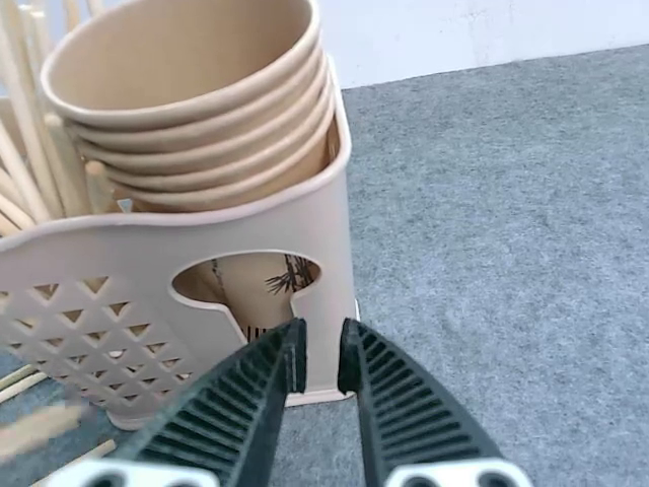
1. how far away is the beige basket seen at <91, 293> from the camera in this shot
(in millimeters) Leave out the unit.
150
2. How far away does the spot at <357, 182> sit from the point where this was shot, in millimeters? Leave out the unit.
370
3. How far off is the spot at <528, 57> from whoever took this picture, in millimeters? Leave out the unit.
481
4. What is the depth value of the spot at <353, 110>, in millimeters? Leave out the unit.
447
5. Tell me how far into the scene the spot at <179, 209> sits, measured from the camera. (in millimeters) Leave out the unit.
126
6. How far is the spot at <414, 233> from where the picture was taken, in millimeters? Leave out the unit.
324
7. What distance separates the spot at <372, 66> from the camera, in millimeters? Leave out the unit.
466
